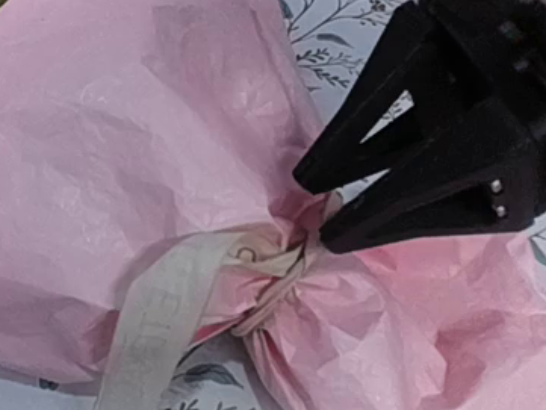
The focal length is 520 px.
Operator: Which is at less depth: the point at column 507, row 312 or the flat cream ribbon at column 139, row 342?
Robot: flat cream ribbon at column 139, row 342
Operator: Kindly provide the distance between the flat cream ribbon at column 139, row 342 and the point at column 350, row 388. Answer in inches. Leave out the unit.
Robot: 3.0
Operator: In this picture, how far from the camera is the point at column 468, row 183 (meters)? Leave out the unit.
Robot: 0.147
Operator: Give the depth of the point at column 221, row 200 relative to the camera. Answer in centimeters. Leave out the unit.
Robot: 16.4
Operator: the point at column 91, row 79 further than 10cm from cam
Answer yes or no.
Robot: yes
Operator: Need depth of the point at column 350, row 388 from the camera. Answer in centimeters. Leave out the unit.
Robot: 17.8
